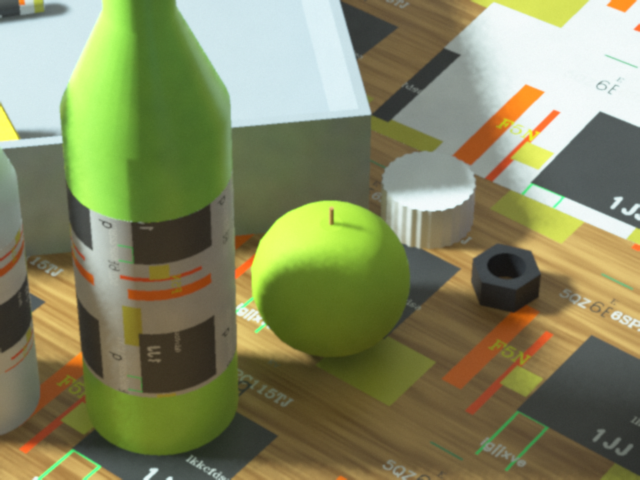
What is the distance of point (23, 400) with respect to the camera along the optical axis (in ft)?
3.549

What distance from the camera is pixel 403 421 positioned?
3.583 ft

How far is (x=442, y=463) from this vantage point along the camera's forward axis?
1071 mm

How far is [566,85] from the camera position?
129.8 cm

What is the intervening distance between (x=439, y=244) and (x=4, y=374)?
258mm

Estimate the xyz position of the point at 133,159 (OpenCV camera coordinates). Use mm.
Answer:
(-80, -35, 952)

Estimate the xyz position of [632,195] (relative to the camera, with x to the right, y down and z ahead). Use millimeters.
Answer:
(173, -25, 1223)

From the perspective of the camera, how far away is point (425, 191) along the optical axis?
3.882 feet

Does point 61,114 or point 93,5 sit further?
point 93,5

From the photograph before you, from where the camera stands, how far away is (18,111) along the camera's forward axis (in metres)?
1.272

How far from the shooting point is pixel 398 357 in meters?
1.126

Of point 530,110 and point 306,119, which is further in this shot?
point 530,110

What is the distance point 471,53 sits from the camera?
1.322 meters

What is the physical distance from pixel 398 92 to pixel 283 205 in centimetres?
14.1

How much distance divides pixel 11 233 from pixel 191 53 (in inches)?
5.23

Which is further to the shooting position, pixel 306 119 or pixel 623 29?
pixel 623 29

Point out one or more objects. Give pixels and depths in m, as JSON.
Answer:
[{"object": "cap", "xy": [428, 199], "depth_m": 1.178}]

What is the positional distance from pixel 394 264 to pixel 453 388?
0.072 m
